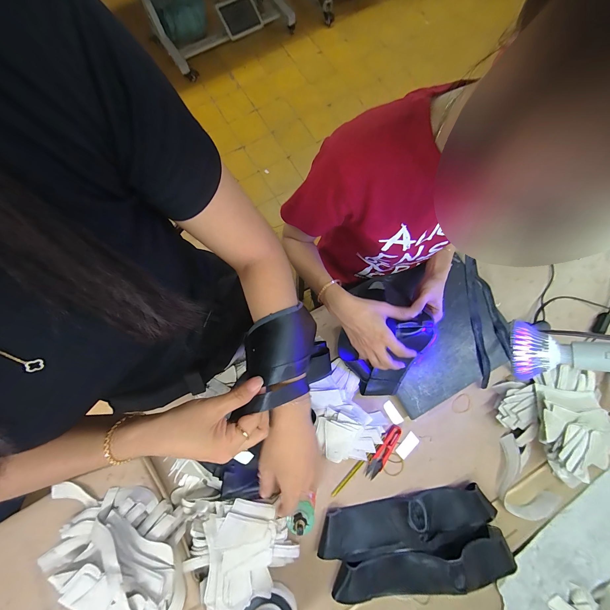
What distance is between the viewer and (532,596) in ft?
1.653

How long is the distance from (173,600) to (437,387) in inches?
24.67

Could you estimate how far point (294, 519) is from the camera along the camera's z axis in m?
0.407

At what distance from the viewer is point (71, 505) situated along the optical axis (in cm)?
49.3

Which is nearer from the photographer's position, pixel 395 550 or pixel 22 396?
pixel 22 396

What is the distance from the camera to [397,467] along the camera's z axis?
1.798ft

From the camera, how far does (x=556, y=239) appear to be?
0.379 meters

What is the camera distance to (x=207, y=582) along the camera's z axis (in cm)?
48.2

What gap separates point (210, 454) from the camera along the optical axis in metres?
0.251

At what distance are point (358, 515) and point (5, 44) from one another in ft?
2.330

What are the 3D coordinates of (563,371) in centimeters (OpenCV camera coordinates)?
(56.7, 14.7, 57.4)

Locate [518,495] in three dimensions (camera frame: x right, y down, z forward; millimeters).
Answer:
(442, 396, 543)

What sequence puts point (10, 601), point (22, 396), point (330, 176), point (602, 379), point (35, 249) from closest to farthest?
point (35, 249), point (22, 396), point (330, 176), point (10, 601), point (602, 379)

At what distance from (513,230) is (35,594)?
1.012 meters

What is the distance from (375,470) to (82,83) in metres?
0.668

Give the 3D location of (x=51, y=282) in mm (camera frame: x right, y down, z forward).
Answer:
(-157, -14, 162)

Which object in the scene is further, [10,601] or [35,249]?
[10,601]

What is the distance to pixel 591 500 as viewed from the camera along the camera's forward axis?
1.769ft

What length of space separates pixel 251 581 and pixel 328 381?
0.373m

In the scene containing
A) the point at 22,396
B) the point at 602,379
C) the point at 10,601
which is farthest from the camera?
the point at 602,379

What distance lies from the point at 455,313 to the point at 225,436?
53.2 cm

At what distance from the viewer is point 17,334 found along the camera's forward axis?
17.0 centimetres

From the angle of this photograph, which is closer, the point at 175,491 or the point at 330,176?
the point at 330,176
